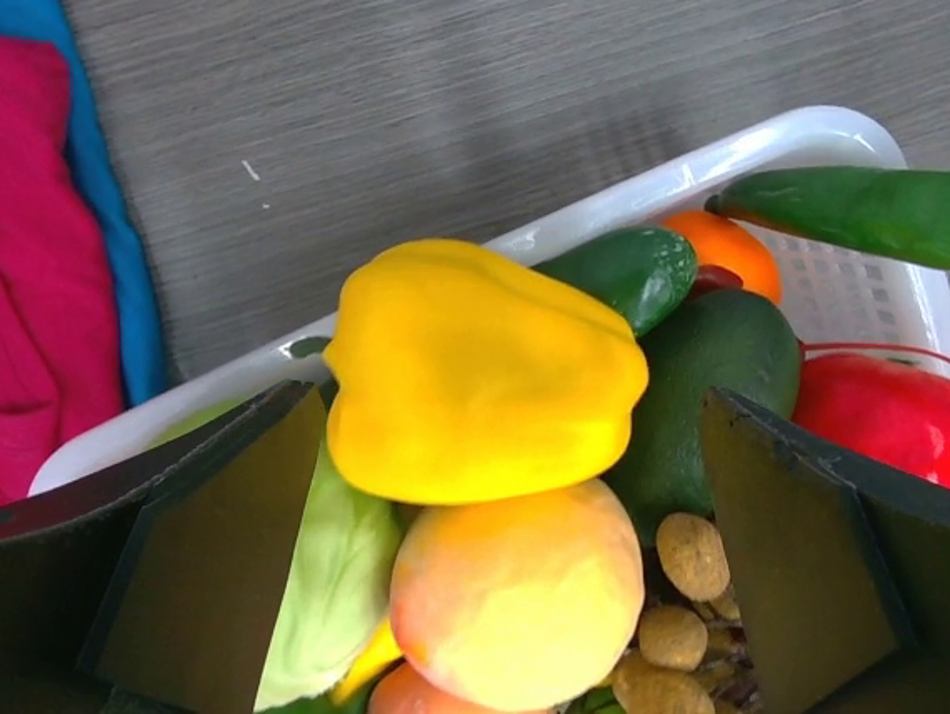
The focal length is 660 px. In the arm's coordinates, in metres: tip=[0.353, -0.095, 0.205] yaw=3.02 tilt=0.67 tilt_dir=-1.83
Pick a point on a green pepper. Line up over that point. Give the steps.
Green pepper: at (944, 221)
Spot straight below the gripper: (501, 378)
Offset right in the image ≈ 0.141 m
Offset up in the image ≈ 0.036 m
Image right, in the arm's axes = (cos(yaw), sin(yaw)) = (cos(3.02), sin(3.02)) = (-0.993, 0.121)
Image up, in the arm's axes = (-sin(yaw), cos(yaw)) = (-0.121, -0.993)
Move = offset right * image right + offset up * image up = 0.141 * (-0.993, 0.121) + 0.036 * (-0.121, -0.993) = (-0.144, -0.019) m
Target = tip + move = (0.353, -0.095) + (-0.144, -0.019) = (0.209, -0.114) m
Length of the move = sqrt((-0.144)^2 + (-0.019)^2) = 0.145 m
Already lined up (within 0.02 m)? 0.145 >= 0.02, so no
